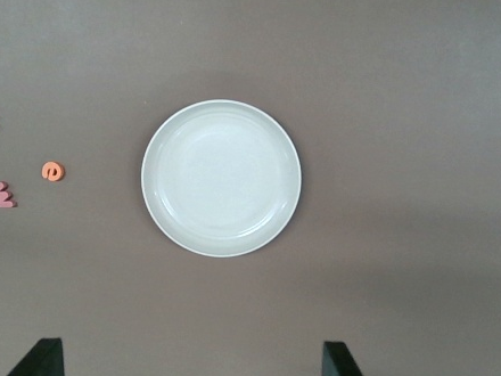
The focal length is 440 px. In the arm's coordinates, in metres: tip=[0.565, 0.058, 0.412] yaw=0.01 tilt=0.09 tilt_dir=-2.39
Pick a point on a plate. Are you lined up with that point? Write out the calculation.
Plate: at (221, 171)
Going straight down, the gripper lands at: (235, 181)
Gap right in the image ≈ -0.018 m
Gap up in the image ≈ 0.013 m
Image right, in the arm's axes = (cos(yaw), sin(yaw)) = (cos(0.01), sin(0.01)) = (1.000, 0.010)
Image up, in the arm's axes = (-sin(yaw), cos(yaw)) = (-0.010, 1.000)
Move = gap right × image right + gap up × image up = -0.018 × (1.000, 0.010) + 0.013 × (-0.010, 1.000) = (-0.018, 0.013) m
Goal = tip + move = (0.565, 0.058) + (-0.018, 0.013) = (0.547, 0.071) m
Length of the move = √((-0.018)² + 0.013²) = 0.022 m
Lined up (within 0.02 m)? 0.022 ≥ 0.02, so no
